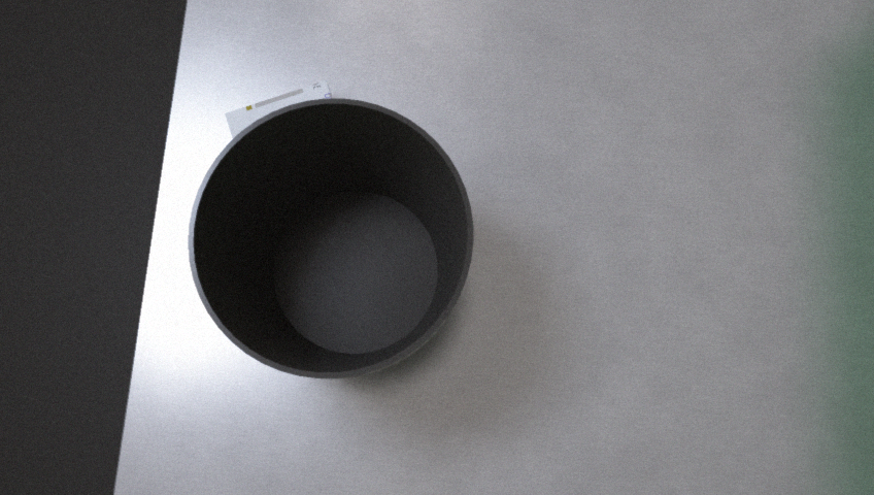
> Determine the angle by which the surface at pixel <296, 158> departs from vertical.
7 deg
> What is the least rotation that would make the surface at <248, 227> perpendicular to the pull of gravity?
80 deg
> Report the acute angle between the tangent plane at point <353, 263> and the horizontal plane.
0 deg
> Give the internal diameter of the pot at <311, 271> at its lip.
218 millimeters
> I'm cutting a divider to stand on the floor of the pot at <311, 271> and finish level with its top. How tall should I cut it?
186 millimeters
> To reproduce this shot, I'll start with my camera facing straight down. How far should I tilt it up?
11 deg
